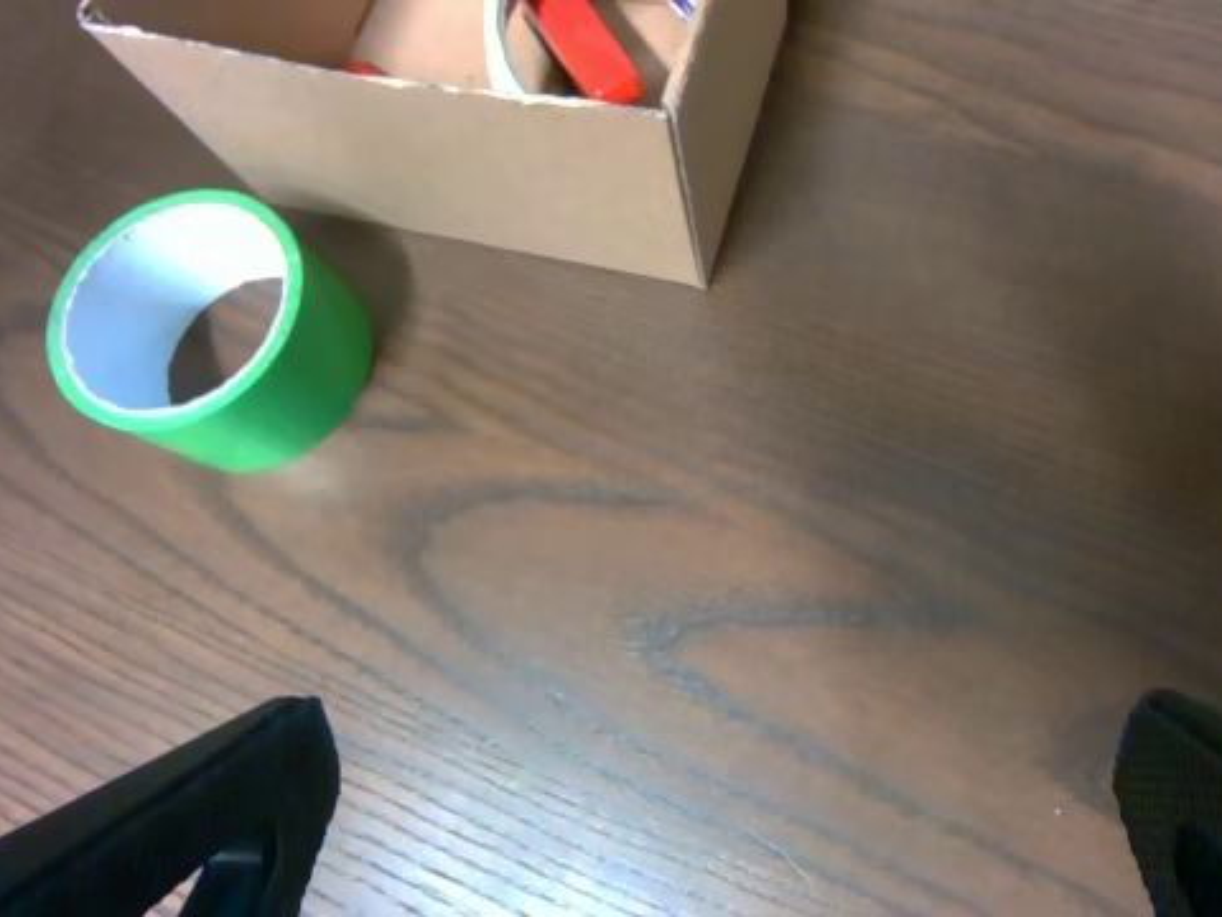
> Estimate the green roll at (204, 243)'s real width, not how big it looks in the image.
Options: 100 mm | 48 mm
100 mm
